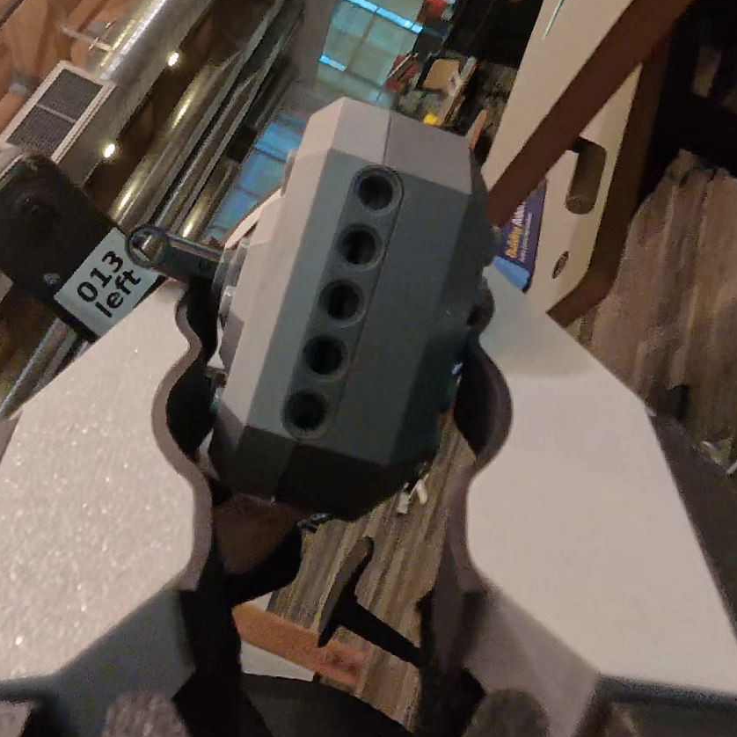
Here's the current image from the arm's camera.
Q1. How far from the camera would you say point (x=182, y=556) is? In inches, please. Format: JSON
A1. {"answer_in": 2.9}

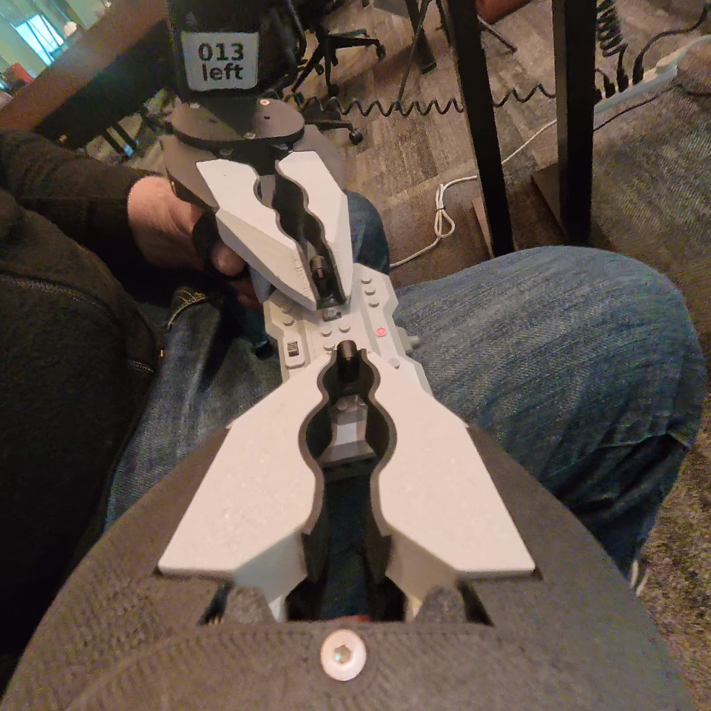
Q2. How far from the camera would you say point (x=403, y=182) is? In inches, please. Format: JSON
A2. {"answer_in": 64.8}

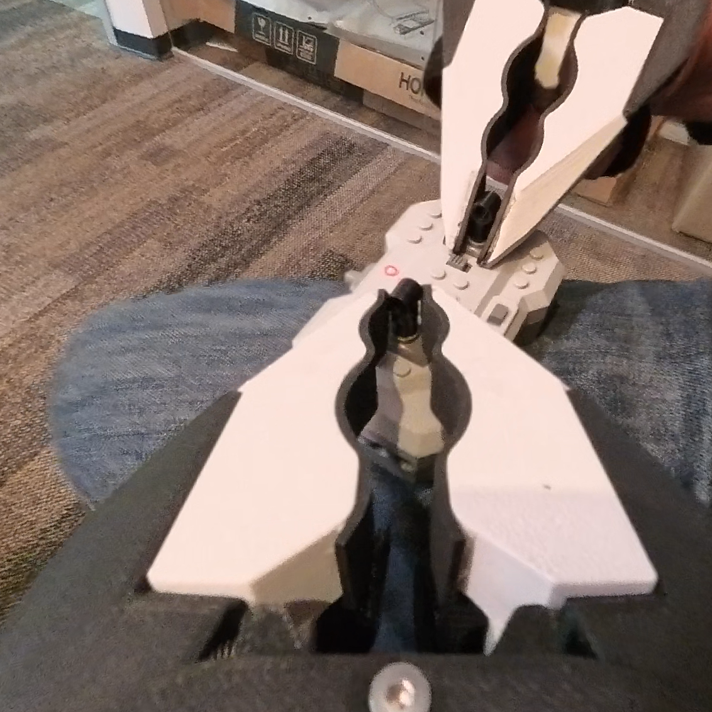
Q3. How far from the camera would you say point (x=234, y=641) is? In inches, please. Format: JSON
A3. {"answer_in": 2.4}

